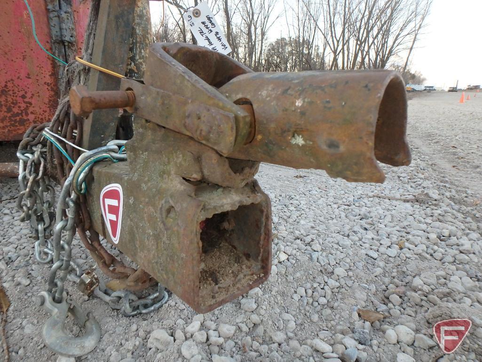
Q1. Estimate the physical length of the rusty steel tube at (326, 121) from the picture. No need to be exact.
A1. Best guess, 176mm.

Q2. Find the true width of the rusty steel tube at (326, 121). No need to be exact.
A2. Looks like 89mm.

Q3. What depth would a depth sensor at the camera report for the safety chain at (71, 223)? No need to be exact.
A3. Its depth is about 604mm.

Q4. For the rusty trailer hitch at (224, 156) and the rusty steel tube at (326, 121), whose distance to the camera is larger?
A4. The farther one is the rusty trailer hitch.

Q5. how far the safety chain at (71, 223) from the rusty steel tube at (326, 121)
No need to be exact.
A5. Around 402mm, point to point.

